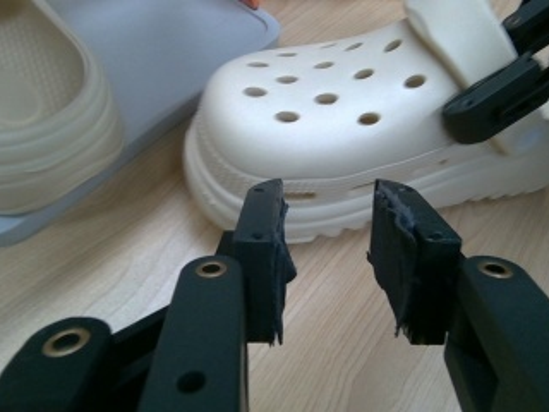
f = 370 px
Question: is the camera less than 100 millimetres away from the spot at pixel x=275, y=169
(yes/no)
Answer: no

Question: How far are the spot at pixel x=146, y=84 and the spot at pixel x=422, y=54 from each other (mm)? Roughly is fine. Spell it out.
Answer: one hundred sixty-four millimetres

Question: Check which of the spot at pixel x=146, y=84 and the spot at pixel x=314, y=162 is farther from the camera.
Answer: the spot at pixel x=146, y=84

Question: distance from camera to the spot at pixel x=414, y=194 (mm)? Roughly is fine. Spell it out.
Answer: ninety-four millimetres

